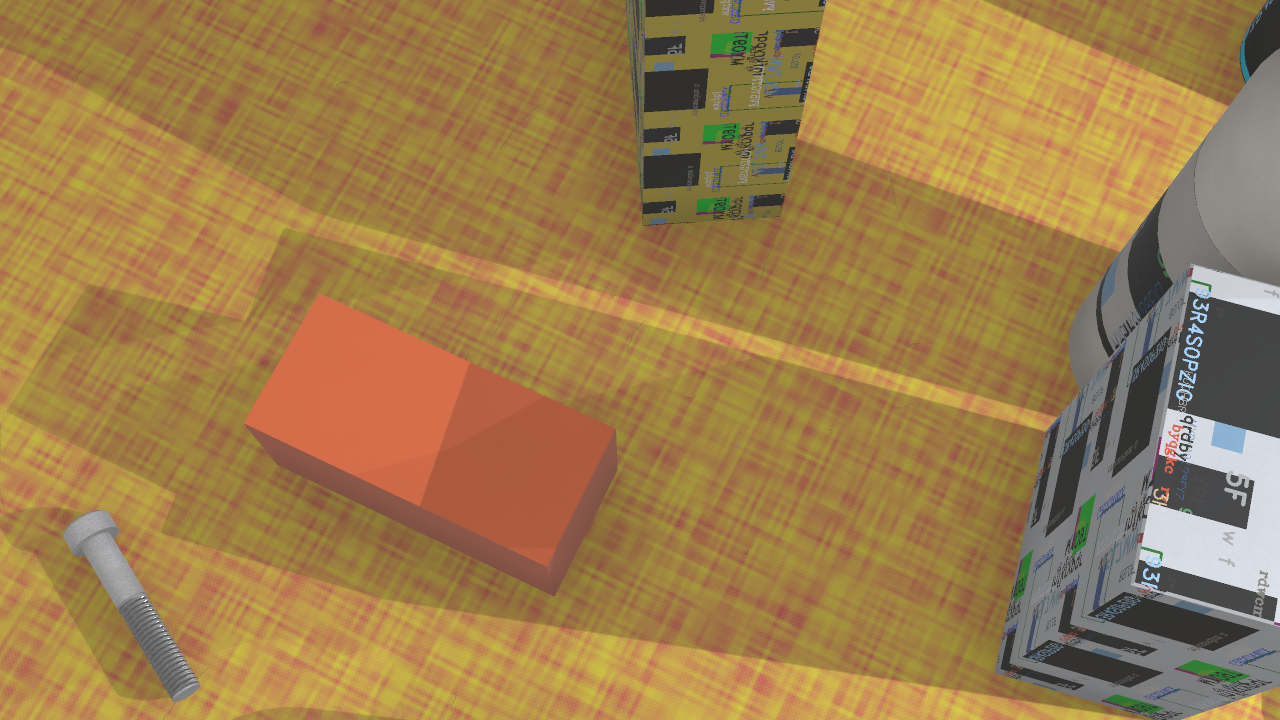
Prompt: Camera-to-bolt at column 131, row 600 range? A rough figure will do.
Response: 0.58 meters.

Prompt: What distance is pixel column 109, row 172 from the camera at? A rough figure will do.
Response: 0.65 meters.

Prompt: Who's closer to the camera, pixel column 285, row 105 or the block at column 436, row 443?
Response: The block at column 436, row 443.

